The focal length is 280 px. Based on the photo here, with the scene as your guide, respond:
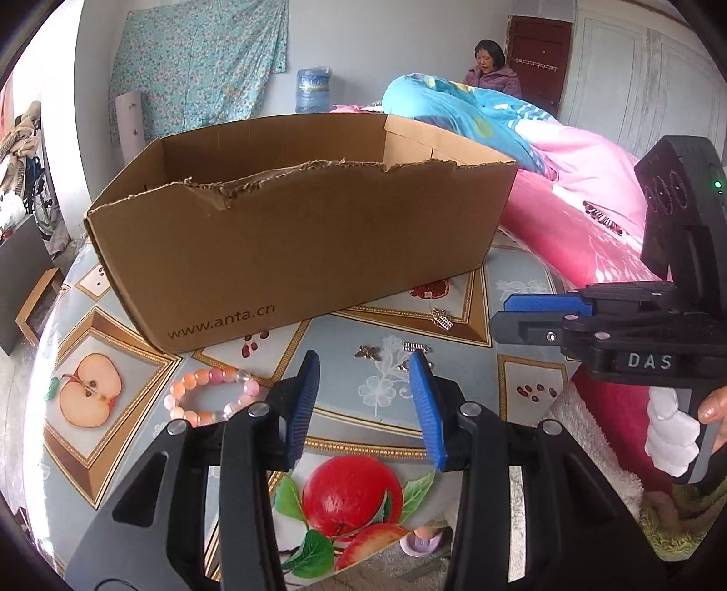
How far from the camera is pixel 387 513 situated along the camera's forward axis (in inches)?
4.26

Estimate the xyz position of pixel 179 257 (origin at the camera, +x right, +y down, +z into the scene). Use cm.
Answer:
(-9.7, -1.7, 12.1)

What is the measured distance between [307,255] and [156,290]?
0.093 metres

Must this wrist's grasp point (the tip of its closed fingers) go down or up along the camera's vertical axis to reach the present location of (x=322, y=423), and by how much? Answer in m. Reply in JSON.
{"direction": "down", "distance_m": 0.041}

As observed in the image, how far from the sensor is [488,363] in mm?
184

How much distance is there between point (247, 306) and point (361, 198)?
0.096 metres

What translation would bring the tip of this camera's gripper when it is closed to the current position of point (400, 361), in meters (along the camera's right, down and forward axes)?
(0.024, 0.013, 0.051)

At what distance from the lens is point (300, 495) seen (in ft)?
0.362

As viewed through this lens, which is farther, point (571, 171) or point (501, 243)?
point (571, 171)

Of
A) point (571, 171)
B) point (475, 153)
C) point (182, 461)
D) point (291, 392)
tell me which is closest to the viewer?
point (182, 461)

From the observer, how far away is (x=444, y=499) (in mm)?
114

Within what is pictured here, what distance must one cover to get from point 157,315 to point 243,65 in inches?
84.64

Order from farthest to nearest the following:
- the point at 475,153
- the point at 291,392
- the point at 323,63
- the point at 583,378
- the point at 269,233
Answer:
the point at 323,63, the point at 475,153, the point at 583,378, the point at 269,233, the point at 291,392

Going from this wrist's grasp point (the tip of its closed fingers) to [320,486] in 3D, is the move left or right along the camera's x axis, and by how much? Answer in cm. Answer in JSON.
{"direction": "left", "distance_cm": 2.3}

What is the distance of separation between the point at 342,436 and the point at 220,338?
10.4 centimetres

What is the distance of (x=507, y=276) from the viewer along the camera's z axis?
0.853 feet

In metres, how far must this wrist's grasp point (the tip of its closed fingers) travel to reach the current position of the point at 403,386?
0.051

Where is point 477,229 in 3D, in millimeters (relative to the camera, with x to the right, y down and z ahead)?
(97, -52, 224)

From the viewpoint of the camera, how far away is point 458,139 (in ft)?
0.798

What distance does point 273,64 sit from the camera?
145.0cm

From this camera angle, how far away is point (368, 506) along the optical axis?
110 mm

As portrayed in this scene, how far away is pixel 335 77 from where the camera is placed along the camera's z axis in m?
1.670

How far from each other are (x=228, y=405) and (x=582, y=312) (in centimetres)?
21.9

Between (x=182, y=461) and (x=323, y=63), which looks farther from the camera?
(x=323, y=63)

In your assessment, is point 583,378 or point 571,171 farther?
point 571,171

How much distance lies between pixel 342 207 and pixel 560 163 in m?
0.626

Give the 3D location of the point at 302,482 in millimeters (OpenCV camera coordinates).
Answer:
(-33, 99, 116)
